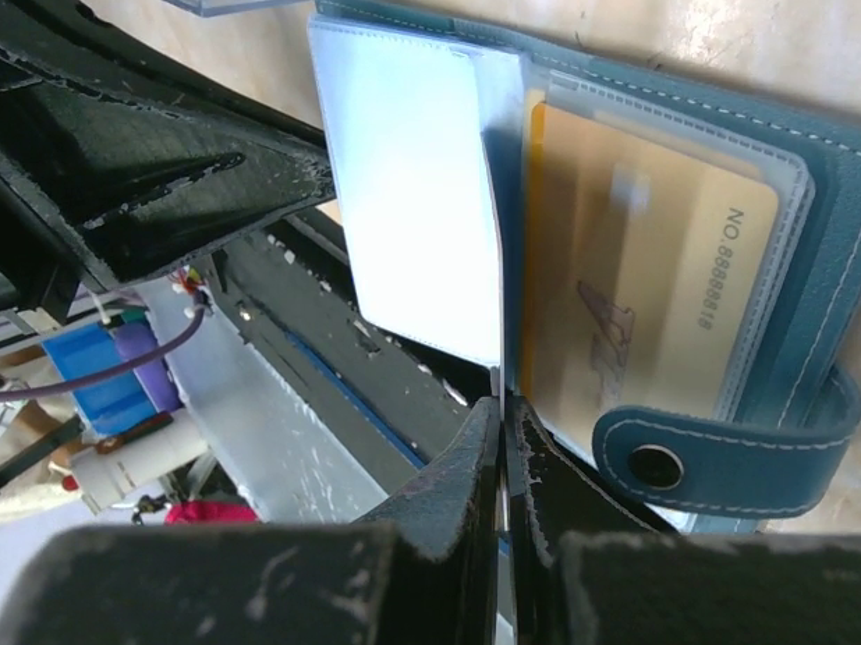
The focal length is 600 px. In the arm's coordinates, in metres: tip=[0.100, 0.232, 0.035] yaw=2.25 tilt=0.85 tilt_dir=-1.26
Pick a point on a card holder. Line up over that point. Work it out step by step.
Card holder: pixel (744, 470)
Where the gripper would land: (552, 378)
Offset right in the image ~ 0.059 m
Offset up in the image ~ 0.024 m, ignoring height (the point only appears below the landing spot because of the viewpoint)
Image right, in the arm's axes = (cos(yaw), sin(yaw)) = (cos(2.25), sin(2.25)) = (-0.628, 0.778)
Image up, in the arm's axes = (-sin(yaw), cos(yaw)) = (-0.778, -0.628)
Move = offset right * image right + offset up * image up = 0.059 * (-0.628, 0.778) + 0.024 * (-0.778, -0.628) = (-0.056, 0.031) m
Target = tip + move = (0.100, 0.232) + (-0.056, 0.031) = (0.044, 0.263) m
Length of the move = sqrt((-0.056)**2 + 0.031**2) = 0.064 m
Lined up before the move (within 0.02 m)? 0.064 >= 0.02, so no
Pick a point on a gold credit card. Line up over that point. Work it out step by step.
Gold credit card: pixel (649, 222)
Where the gripper would land: (552, 378)
Offset right in the image ~ 0.022 m
Offset up in the image ~ 0.051 m
Image right, in the arm's axes = (cos(yaw), sin(yaw)) = (cos(2.25), sin(2.25)) = (-0.628, 0.778)
Image up, in the arm's axes = (-sin(yaw), cos(yaw)) = (-0.778, -0.628)
Move = offset right * image right + offset up * image up = 0.022 * (-0.628, 0.778) + 0.051 * (-0.778, -0.628) = (-0.053, -0.015) m
Target = tip + move = (0.100, 0.232) + (-0.053, -0.015) = (0.047, 0.217) m
Length of the move = sqrt((-0.053)**2 + (-0.015)**2) = 0.055 m
Lined up before the move (within 0.02 m)? 0.055 >= 0.02, so no
